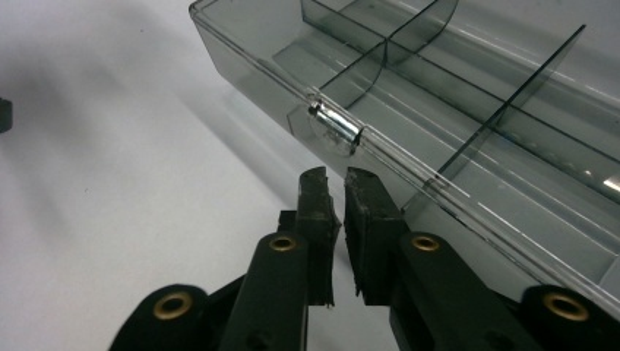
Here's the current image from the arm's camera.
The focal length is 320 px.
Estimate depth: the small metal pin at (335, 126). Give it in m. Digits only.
0.097
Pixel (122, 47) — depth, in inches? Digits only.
8.2
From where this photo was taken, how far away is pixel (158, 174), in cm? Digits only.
15.4
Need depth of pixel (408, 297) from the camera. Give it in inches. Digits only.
2.5
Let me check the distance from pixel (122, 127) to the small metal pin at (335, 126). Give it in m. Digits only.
0.133
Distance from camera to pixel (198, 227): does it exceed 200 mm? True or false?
false
